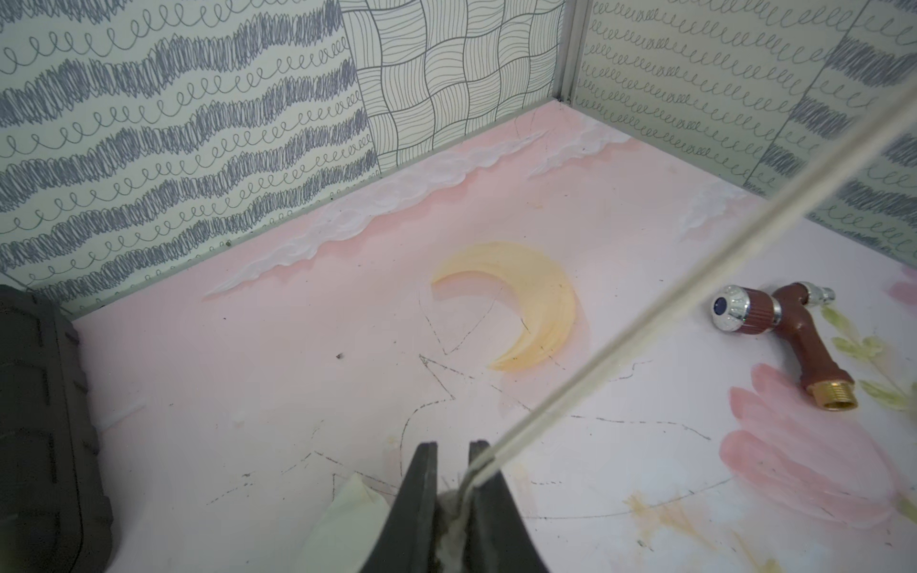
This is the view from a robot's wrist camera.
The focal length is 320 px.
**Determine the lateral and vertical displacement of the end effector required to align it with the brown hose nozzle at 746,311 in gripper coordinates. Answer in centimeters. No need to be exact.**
25 centimeters right / 6 centimeters down

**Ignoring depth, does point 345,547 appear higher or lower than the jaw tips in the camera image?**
Lower

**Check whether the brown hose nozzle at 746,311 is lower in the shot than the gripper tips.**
No

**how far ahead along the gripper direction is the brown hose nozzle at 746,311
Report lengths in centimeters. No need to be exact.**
About 17 centimeters

